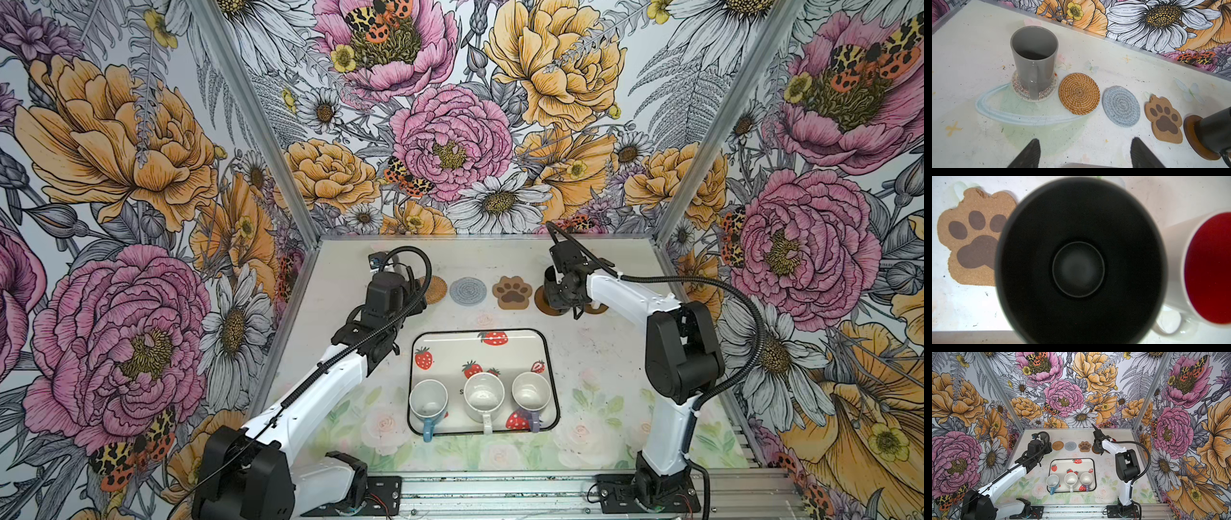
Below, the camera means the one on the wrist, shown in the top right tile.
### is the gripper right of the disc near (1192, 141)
no

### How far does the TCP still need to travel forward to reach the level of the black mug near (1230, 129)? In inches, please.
5.6 inches

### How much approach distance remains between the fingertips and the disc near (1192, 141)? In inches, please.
6.9 inches

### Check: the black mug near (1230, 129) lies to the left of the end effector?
no

